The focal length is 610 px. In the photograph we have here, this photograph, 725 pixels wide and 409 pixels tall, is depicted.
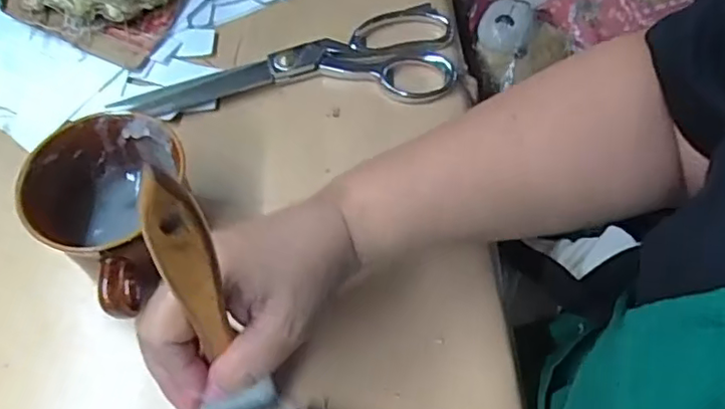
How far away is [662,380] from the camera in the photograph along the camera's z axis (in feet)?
0.617

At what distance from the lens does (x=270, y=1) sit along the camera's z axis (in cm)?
47.8

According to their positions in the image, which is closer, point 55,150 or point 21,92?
point 55,150

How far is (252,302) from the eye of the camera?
0.873 ft

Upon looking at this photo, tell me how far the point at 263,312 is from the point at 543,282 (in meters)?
0.235

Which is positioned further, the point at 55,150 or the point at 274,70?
the point at 274,70

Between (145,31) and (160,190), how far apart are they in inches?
11.63

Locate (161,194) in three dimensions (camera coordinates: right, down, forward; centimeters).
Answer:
(-6.5, -0.3, 19.7)

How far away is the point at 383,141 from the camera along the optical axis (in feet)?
1.352

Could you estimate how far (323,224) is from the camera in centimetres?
28.2

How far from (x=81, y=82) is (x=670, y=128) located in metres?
0.378

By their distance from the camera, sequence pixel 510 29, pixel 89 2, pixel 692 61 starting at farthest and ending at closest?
pixel 510 29 → pixel 89 2 → pixel 692 61

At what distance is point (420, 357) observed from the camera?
0.333m

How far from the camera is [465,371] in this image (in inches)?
13.04

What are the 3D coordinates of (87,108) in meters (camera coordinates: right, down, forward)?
(-0.194, -0.068, 0.431)

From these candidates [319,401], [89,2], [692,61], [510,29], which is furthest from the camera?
[510,29]

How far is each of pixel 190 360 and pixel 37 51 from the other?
299mm

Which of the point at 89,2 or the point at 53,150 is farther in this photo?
the point at 89,2

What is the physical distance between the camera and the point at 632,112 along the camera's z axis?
0.279 metres

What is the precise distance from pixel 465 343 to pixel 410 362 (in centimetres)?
3.2

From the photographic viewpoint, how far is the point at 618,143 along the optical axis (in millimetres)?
281

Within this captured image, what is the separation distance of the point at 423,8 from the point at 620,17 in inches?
6.73

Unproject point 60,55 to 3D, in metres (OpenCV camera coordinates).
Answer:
(-0.218, -0.107, 0.441)
